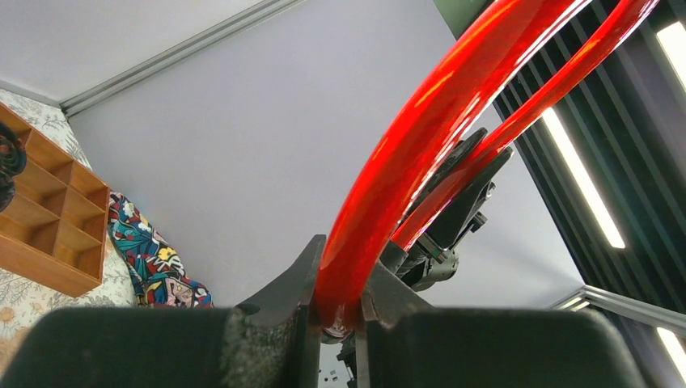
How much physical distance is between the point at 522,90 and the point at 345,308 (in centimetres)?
287.9

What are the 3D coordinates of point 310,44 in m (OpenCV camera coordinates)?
(-0.089, -0.396, 0.897)

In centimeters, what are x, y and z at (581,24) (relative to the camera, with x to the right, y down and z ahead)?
(123.9, -90.8, 180.0)

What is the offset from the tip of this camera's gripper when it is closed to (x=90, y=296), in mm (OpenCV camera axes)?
(-443, 154, 452)

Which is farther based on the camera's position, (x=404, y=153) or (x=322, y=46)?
(x=322, y=46)

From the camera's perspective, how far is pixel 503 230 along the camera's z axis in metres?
0.891

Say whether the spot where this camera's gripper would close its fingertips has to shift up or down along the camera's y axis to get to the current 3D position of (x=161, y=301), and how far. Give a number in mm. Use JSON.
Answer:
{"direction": "down", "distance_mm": 192}

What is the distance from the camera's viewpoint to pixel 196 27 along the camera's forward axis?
0.842 metres

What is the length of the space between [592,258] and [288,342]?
3.462 metres

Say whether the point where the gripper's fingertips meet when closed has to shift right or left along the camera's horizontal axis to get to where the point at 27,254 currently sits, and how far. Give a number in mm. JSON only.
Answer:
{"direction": "left", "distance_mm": 442}

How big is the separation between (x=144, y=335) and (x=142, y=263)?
0.849 meters

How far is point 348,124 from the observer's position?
902mm

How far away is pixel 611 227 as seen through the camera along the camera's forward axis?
2.392 metres

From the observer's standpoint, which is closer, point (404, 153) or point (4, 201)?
point (404, 153)

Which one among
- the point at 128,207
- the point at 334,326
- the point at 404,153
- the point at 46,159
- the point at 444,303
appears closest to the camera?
the point at 404,153

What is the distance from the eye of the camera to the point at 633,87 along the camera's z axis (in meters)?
1.744

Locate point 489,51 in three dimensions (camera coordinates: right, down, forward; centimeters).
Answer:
(2.6, -2.7, 6.3)

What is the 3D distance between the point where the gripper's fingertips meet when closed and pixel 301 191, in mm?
753

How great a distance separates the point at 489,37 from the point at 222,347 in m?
0.065

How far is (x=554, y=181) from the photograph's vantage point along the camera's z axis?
2736 mm

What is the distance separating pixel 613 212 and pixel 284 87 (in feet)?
8.084

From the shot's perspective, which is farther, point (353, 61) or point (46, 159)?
point (353, 61)

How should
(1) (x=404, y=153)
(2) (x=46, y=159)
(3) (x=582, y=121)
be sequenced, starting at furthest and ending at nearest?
1. (3) (x=582, y=121)
2. (2) (x=46, y=159)
3. (1) (x=404, y=153)

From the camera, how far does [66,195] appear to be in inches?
23.95

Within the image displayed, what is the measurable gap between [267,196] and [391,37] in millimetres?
525

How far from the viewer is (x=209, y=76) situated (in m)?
0.888

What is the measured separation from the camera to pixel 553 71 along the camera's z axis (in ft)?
7.051
